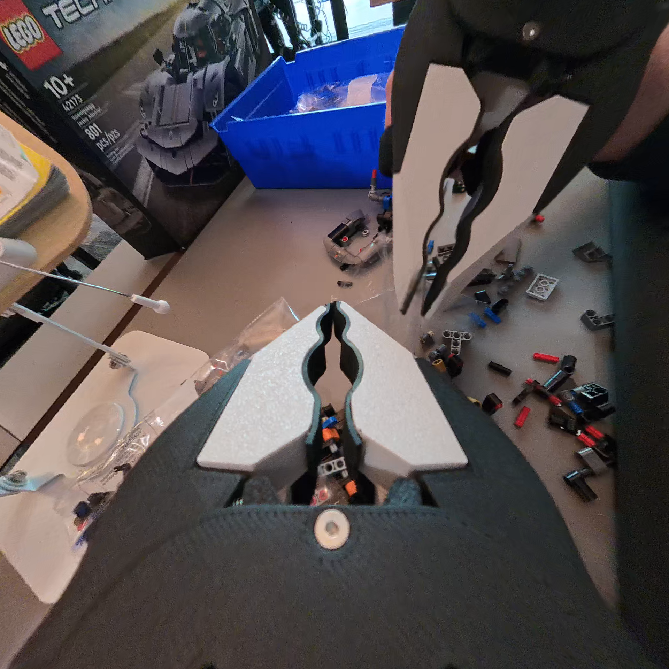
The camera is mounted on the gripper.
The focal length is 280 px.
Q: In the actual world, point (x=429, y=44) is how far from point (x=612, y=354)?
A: ~231 millimetres
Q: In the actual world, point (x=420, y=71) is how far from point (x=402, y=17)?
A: ~1641 millimetres
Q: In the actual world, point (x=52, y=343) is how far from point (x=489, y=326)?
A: ~559 millimetres
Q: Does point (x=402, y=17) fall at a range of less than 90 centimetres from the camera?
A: no
